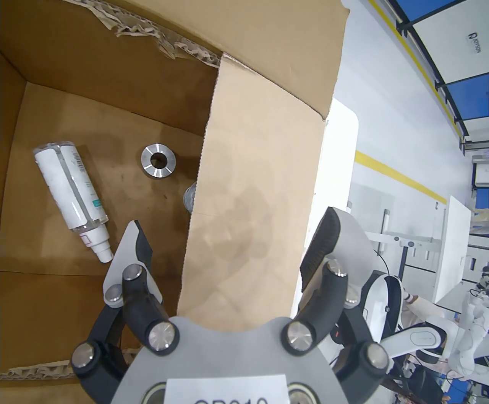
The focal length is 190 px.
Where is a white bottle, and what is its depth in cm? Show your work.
Position in the image: (73, 188)
Opposite edges: (50, 143), (106, 263)
Span in the image = sqrt((106 - 50)^2 + (263 - 143)^2) = 132 px
True span: about 14.7 cm
Depth = focal length * true span / span in the image = 190 * 14.7 / 132 = 21.2 cm
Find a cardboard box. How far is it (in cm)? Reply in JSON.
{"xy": [95, 49], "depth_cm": 15.3}
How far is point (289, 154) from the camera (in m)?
0.175
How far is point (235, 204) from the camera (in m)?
0.154
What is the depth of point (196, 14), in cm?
13.4
